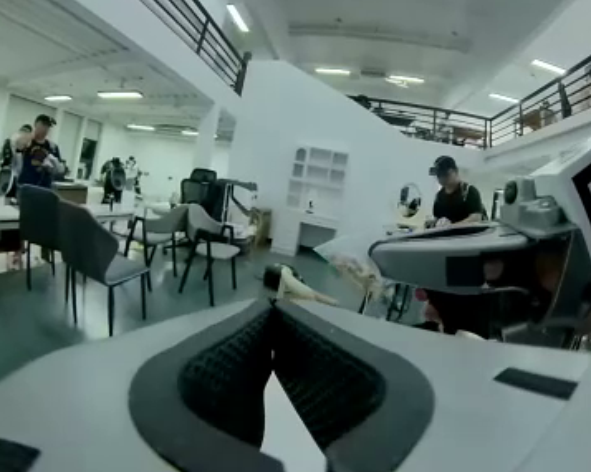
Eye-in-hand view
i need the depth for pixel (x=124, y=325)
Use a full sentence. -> The distance from the camera to pixel (x=124, y=325) is 1.57m.
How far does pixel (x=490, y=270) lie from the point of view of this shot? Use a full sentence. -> From the lens, pixel (x=490, y=270) is about 0.14m away.
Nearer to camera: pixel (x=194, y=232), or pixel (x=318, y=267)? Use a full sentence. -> Measured from the camera, the closer of pixel (x=194, y=232) and pixel (x=318, y=267) is pixel (x=194, y=232).
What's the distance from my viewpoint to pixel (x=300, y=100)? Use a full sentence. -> The z-distance from the camera to pixel (x=300, y=100) is 4.57m.
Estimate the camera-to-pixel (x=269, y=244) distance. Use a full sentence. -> From where the picture was taken, pixel (x=269, y=244) is about 4.97m away.
